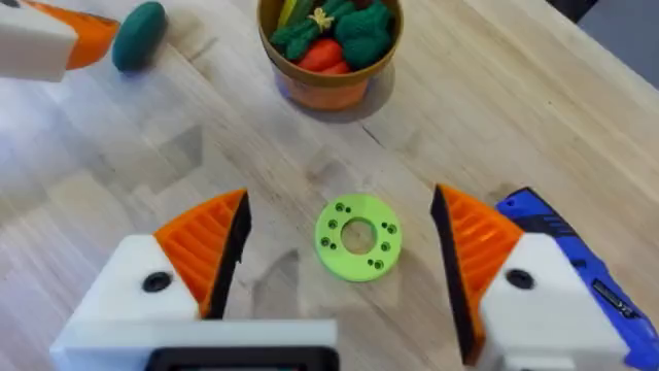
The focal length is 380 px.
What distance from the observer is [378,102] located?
0.444 m

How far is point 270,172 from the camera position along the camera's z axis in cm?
40.9

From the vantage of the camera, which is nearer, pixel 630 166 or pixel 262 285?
pixel 262 285

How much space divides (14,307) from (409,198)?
399 millimetres

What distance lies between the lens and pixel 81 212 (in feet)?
1.259

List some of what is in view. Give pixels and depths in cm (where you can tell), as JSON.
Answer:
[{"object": "blue screwdriver", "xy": [557, 232]}, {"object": "lime-green disc", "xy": [358, 237], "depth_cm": 39.0}]

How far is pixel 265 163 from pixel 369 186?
116mm

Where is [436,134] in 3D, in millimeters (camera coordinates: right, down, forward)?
(118, -53, 436)

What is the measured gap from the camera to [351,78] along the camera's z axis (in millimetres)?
345

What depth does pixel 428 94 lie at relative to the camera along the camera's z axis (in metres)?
0.451

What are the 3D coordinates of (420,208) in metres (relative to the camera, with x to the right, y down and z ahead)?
(0.094, 0.031, 0.408)

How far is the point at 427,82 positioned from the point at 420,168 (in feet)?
0.365

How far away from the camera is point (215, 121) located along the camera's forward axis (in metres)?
0.423

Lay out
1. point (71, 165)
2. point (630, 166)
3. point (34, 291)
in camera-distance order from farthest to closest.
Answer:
1. point (630, 166)
2. point (71, 165)
3. point (34, 291)

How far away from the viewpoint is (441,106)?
44.7 centimetres

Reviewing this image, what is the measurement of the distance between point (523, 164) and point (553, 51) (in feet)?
0.554

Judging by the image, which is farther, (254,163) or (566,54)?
(566,54)

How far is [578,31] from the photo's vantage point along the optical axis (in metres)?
0.495
